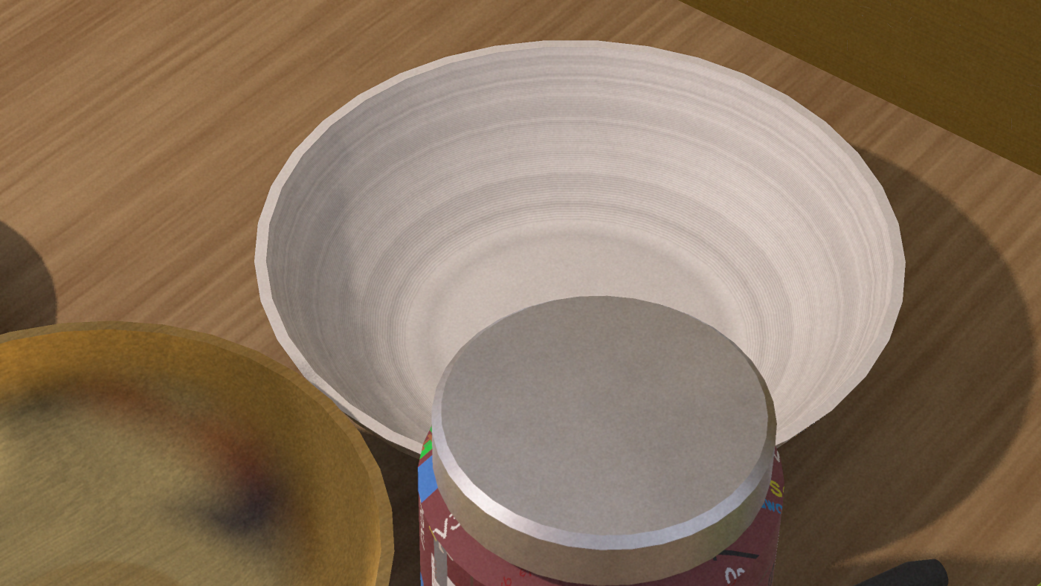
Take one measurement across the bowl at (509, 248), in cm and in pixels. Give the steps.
Physical size ≈ 16.8 cm
Opposite edges: (255, 256), (901, 236)
Size in the image = sqrt((901 - 255)^2 + (256 - 236)^2) = 646 px
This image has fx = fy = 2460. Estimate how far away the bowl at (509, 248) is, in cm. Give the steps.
Distance = focal length * physical size / size in the image = 2460 * 16.8 / 646 = 64.0 cm
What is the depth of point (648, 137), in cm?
69.8
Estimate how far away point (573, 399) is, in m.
0.505
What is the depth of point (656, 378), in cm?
51.0
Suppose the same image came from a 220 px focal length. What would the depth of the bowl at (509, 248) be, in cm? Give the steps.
Distance = focal length * physical size / size in the image = 220 * 16.8 / 646 = 5.7 cm
